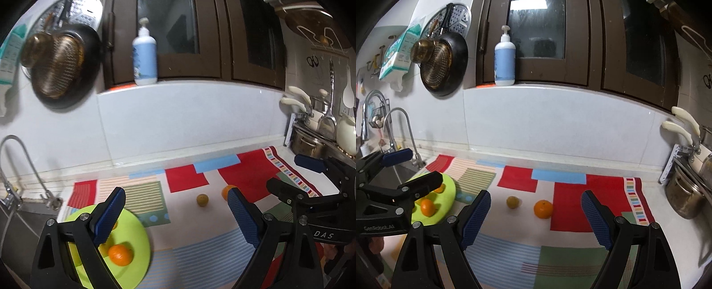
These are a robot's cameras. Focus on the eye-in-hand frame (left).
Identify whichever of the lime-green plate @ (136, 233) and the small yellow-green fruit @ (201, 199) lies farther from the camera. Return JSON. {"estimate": "small yellow-green fruit"}
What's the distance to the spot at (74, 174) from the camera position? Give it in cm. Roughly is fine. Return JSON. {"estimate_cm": 34}
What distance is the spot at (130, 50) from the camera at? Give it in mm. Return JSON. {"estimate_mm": 293}
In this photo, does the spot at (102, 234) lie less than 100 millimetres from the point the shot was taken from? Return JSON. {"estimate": true}
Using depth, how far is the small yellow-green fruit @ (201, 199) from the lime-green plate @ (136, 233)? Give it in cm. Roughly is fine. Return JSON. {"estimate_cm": 16}
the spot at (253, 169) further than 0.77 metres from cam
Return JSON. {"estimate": false}
